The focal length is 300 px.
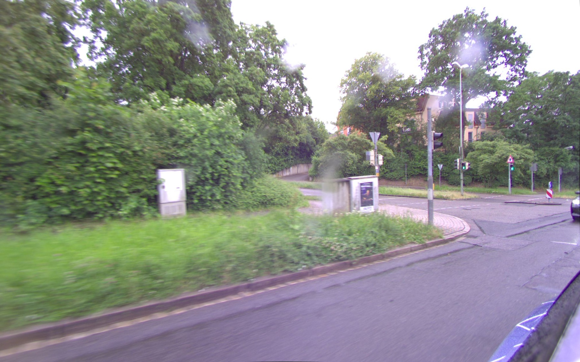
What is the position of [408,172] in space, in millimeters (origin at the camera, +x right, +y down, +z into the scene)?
(17184, -703, 42162)

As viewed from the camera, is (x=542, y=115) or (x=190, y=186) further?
(x=542, y=115)

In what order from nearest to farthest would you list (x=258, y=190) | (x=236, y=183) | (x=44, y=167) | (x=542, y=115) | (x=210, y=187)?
(x=44, y=167) → (x=210, y=187) → (x=236, y=183) → (x=258, y=190) → (x=542, y=115)

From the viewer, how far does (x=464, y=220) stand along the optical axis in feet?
35.6

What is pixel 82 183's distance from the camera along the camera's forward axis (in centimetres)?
755

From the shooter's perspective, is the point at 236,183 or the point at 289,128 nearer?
the point at 236,183

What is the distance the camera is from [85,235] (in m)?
5.52

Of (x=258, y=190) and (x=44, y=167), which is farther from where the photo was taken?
(x=258, y=190)

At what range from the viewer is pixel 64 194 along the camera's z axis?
7.51 meters

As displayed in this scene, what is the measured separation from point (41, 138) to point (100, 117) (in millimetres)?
1500

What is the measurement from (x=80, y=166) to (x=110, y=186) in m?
0.85

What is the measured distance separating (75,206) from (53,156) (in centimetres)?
128

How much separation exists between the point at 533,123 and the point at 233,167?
50.5 meters

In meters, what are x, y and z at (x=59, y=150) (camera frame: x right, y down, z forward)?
(-5.58, -0.63, 7.38)

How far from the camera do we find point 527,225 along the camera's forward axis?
10028mm

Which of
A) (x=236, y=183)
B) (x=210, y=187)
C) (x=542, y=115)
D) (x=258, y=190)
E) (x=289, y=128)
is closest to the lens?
(x=210, y=187)

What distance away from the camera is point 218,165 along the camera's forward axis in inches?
393

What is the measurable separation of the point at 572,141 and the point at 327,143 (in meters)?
34.5

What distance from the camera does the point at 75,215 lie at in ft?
25.2

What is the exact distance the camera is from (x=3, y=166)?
684 centimetres

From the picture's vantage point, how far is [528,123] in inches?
1709

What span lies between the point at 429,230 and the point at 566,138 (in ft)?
155

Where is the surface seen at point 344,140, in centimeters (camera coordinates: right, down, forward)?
(602, -372, 3105)
